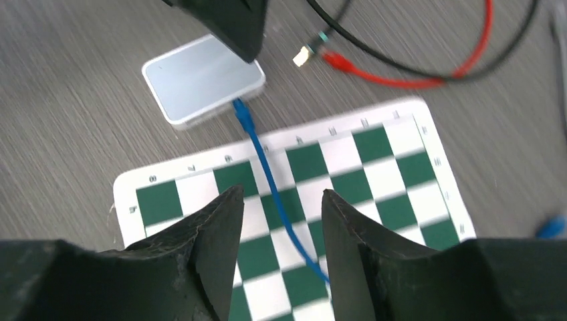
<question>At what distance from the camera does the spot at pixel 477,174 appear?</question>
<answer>Maybe 31.2 cm.</answer>
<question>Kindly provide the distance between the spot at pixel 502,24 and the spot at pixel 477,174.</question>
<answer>19.4 cm or so.</answer>
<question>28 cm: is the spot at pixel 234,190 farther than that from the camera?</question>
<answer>nope</answer>
